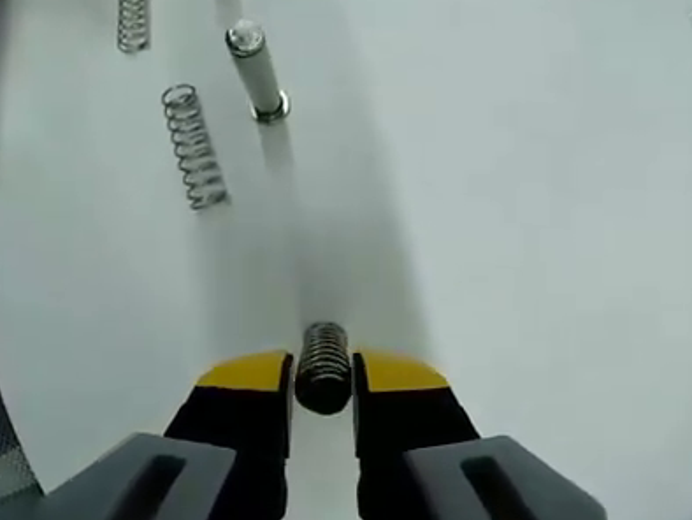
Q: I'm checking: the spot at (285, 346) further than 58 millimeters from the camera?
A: yes
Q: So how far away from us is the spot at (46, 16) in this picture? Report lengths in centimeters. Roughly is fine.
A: The camera is 13 centimeters from the spot at (46, 16).
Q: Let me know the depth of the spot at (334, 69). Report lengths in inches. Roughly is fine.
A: Roughly 6 inches from the viewpoint.
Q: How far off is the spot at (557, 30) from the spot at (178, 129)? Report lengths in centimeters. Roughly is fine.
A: The distance is about 20 centimeters.
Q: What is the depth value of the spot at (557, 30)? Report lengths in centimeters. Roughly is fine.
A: 15 centimeters.
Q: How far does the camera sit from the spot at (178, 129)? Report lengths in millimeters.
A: Around 139 millimeters.
